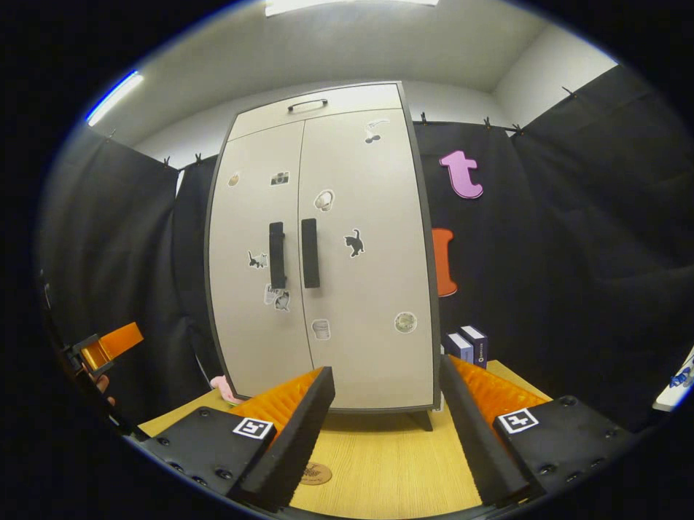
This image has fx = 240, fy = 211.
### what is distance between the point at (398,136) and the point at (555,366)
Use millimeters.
1229 millimeters

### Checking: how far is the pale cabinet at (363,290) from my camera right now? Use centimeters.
42.3 centimeters

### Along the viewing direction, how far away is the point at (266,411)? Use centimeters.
8.7 centimeters

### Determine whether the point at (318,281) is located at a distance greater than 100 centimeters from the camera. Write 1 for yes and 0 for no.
0

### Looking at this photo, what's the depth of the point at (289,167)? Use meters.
0.488 meters

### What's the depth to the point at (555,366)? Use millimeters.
642 millimeters

